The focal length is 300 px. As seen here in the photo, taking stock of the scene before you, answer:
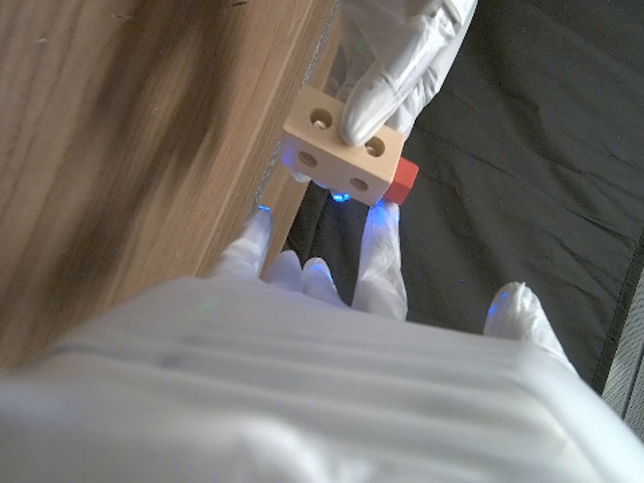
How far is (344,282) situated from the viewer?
675 millimetres

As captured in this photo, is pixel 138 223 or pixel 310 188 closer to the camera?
pixel 138 223

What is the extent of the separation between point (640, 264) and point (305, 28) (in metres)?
0.875

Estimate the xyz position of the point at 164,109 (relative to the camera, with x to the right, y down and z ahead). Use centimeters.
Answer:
(-11.0, -8.6, 22.9)

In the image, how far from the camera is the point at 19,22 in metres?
0.142

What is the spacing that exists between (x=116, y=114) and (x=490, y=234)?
700mm

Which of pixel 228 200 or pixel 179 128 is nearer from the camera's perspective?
pixel 179 128

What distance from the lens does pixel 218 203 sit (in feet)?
1.136

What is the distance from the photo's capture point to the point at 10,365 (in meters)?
0.195

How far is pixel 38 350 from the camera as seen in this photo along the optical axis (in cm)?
20.9

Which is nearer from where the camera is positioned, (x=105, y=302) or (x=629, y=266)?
(x=105, y=302)

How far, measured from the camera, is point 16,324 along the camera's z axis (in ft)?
0.622

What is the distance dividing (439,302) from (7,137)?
673 mm

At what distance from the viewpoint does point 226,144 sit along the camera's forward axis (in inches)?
12.52

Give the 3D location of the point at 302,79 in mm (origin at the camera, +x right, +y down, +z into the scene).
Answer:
(-25, -210, 437)

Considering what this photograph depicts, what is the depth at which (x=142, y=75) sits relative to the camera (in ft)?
0.667

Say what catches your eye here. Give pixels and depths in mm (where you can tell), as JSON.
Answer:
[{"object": "red screw", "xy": [401, 181]}, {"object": "wooden block", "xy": [342, 145], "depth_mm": 130}]

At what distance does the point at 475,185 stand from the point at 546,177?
17.8 centimetres
